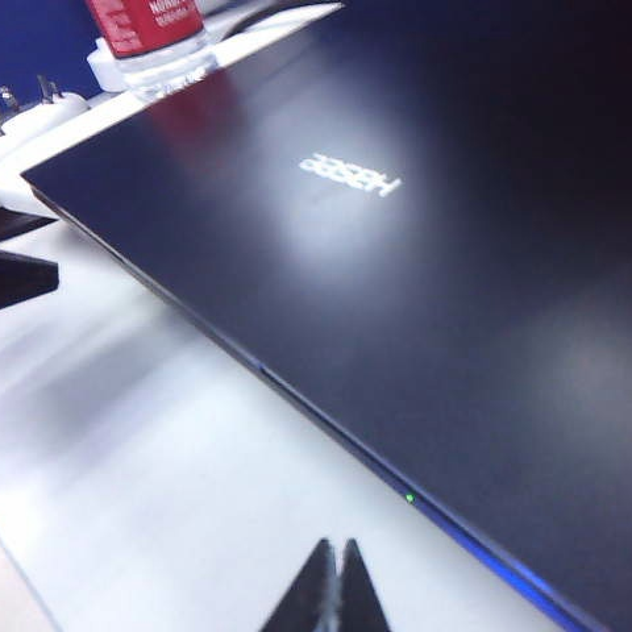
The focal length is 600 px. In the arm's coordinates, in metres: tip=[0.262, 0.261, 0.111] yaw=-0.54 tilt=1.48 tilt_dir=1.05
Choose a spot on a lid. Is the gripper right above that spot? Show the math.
Lid: at (518, 262)
Going straight down, the gripper lands at: (364, 601)
Error right in the image ≈ 0.041 m
Error up in the image ≈ 0.087 m
Image right, in the arm's axes = (cos(yaw), sin(yaw)) = (cos(-0.54), sin(-0.54)) = (0.858, -0.514)
Image up, in the arm's axes = (-sin(yaw), cos(yaw)) = (0.514, 0.858)
Move = error right · image right + error up · image up = 0.041 · (0.858, -0.514) + 0.087 · (0.514, 0.858) = (0.080, 0.054) m
Goal = tip + move = (0.262, 0.261) + (0.080, 0.054) = (0.342, 0.315) m
Length of the move = √(0.080² + 0.054²) = 0.097 m
Lined up (within 0.02 m)? 0.097 ≥ 0.02, so no
